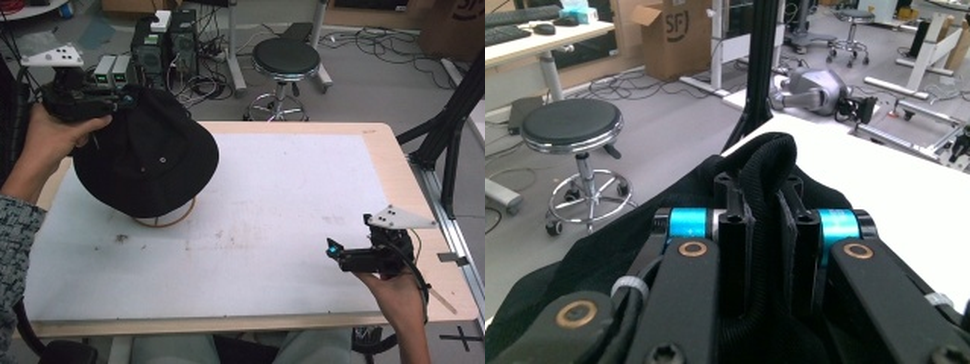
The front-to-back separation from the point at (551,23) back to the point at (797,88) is 2.5 ft.
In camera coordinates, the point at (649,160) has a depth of 5.7 ft.
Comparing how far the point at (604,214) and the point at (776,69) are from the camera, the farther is the point at (776,69).
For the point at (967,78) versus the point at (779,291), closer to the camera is the point at (779,291).
